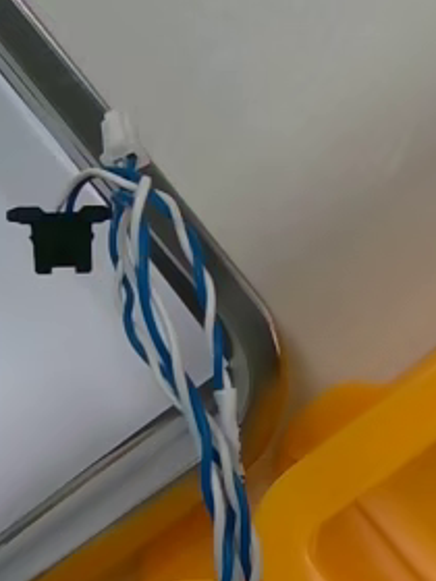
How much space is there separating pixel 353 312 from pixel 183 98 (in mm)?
85

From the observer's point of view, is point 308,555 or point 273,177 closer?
point 308,555

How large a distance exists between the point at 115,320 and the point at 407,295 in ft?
0.307

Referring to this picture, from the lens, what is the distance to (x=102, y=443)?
0.895 feet

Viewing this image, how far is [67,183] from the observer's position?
255mm

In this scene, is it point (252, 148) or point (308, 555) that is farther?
point (252, 148)

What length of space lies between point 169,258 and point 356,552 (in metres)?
0.115

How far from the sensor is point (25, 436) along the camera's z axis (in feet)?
0.902

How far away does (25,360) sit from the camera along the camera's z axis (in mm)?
270

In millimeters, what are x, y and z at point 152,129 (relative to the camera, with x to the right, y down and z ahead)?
(-20, -50, 257)

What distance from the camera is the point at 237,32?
0.249 metres

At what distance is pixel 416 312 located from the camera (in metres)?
0.260

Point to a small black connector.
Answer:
(52, 237)

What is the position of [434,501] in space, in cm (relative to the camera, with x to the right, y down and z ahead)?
(7.2, 7.0, 26.8)

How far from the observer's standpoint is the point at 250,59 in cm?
25.0

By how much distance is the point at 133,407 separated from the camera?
269 mm

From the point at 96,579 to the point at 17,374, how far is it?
0.233ft

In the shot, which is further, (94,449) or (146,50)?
(94,449)
